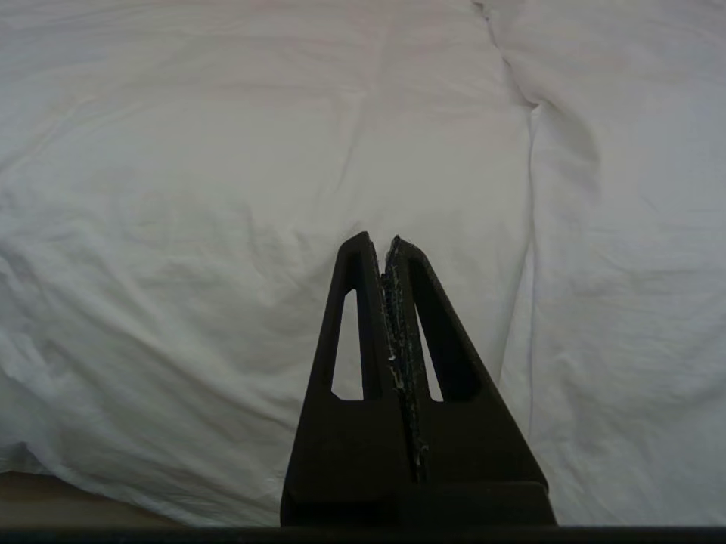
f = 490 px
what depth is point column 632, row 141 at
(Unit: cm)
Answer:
41.0
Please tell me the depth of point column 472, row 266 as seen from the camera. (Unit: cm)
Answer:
40.7
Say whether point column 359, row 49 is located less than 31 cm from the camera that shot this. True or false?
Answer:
false
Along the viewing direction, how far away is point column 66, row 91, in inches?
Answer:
21.5
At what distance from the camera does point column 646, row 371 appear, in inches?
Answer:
14.4
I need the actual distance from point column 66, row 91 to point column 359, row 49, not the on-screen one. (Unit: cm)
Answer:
42.0
